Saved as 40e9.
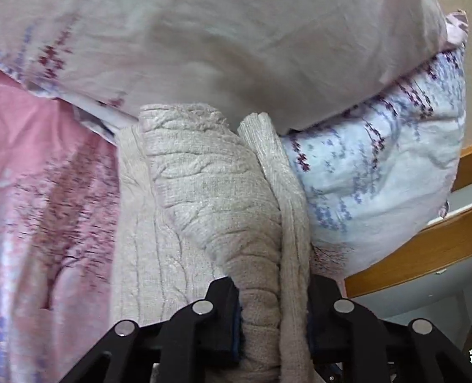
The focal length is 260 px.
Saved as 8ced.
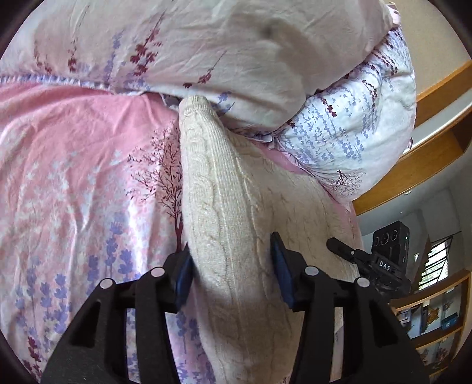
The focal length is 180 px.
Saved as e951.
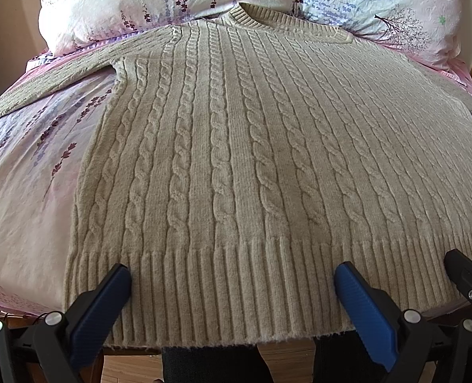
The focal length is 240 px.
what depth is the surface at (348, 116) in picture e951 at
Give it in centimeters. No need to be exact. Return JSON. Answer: {"value_cm": 19}
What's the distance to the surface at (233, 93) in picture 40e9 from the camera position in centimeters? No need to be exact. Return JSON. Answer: {"value_cm": 17}
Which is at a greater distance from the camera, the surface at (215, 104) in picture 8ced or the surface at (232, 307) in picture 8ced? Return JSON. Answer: {"value": "surface at (215, 104) in picture 8ced"}
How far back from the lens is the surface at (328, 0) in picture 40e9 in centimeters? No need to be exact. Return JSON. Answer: {"value_cm": 12}
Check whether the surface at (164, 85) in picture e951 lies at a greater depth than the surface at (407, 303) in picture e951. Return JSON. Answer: {"value": true}
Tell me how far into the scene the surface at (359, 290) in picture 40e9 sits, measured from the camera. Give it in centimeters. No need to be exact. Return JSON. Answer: {"value_cm": 159}
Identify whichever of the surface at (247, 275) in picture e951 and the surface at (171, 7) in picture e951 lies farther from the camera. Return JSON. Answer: {"value": "surface at (171, 7) in picture e951"}
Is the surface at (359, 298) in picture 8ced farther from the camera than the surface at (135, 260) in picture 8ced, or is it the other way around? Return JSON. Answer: {"value": "surface at (135, 260) in picture 8ced"}
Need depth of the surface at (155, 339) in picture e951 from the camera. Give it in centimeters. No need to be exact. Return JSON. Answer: {"value_cm": 9}
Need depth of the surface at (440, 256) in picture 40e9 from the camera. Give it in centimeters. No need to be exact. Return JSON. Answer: {"value_cm": 129}
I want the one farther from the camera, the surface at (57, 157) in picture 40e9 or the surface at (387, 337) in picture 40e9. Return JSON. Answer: {"value": "surface at (57, 157) in picture 40e9"}
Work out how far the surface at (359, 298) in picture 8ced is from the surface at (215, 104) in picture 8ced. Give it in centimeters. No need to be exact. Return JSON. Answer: {"value_cm": 19}
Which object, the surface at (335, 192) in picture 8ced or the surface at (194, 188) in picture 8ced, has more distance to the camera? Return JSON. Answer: {"value": "surface at (335, 192) in picture 8ced"}
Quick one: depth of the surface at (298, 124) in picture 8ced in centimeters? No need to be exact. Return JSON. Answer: {"value_cm": 24}
